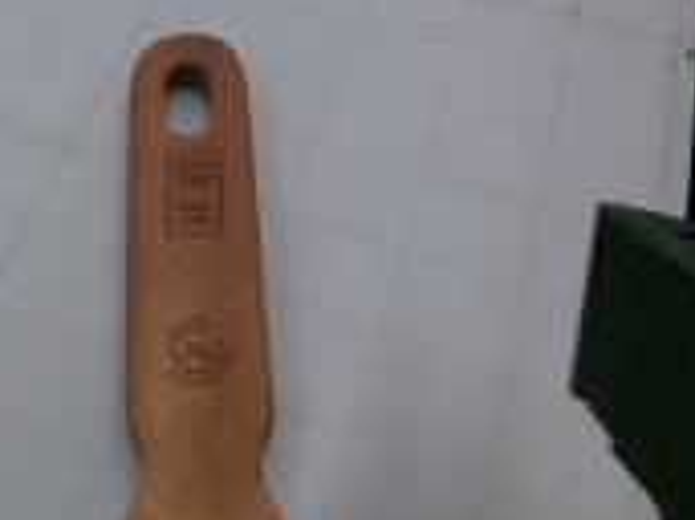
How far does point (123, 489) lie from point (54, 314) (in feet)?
0.12

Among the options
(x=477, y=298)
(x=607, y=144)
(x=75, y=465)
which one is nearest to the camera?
(x=75, y=465)

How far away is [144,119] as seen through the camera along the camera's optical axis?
175 mm

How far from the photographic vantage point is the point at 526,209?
7.34 inches

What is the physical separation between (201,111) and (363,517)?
3.52 inches

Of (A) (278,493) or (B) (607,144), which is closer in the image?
(A) (278,493)

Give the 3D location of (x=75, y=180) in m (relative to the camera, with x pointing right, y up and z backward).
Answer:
(-0.056, 0.016, -0.173)

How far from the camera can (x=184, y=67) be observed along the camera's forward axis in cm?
18.5

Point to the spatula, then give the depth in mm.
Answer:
(201,335), 151 mm

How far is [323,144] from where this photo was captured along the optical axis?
187 mm

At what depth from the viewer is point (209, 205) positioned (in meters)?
0.17

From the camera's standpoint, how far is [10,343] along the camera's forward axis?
15.3 cm

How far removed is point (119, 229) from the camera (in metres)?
0.17

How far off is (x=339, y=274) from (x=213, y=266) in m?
0.03

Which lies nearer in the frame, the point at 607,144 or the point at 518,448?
the point at 518,448

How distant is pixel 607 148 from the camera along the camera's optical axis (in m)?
0.20

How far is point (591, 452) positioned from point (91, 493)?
84 mm

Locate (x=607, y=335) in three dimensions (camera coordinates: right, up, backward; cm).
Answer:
(2.8, -0.8, -10.5)
